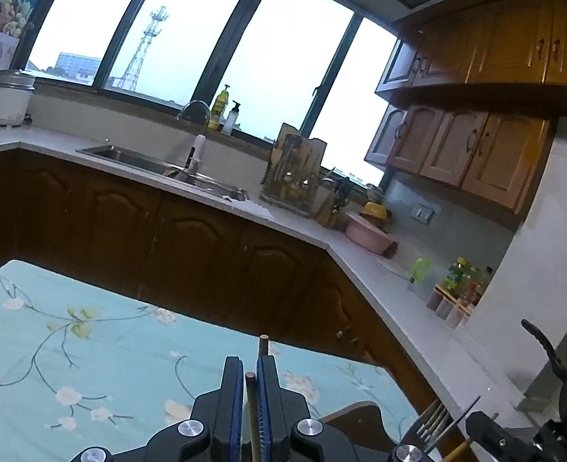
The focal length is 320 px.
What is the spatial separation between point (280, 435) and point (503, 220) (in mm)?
1299

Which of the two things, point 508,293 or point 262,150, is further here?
point 262,150

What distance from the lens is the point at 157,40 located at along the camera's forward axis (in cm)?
160.2

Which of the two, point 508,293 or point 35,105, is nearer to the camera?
point 508,293

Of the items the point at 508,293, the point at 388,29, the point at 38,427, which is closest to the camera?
the point at 38,427

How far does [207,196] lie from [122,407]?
99.8 cm

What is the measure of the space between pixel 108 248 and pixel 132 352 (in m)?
0.973

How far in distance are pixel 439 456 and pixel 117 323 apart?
1.881 ft

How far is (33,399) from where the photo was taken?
213 mm

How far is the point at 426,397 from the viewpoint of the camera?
59.3 cm

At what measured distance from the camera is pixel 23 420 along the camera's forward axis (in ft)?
0.607

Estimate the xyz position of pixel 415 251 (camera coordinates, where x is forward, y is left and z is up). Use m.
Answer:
(1.666, -0.734, -0.092)

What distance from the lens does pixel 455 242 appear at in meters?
1.409

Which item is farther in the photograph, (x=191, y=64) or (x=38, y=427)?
(x=191, y=64)

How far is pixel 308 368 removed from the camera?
50.2 centimetres

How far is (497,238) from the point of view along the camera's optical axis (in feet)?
3.828

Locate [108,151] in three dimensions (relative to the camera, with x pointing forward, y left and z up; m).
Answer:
(1.383, 0.848, 0.429)

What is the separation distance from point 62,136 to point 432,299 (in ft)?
6.197

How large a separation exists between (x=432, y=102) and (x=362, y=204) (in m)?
0.757

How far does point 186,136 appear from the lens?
64.76 inches

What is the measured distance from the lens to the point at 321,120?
1.953 m

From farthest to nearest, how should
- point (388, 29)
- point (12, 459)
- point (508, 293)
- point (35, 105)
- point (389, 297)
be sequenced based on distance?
point (388, 29)
point (35, 105)
point (389, 297)
point (508, 293)
point (12, 459)

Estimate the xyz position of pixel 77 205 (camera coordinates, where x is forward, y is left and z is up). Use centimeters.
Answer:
(109.2, 81.9, 13.6)
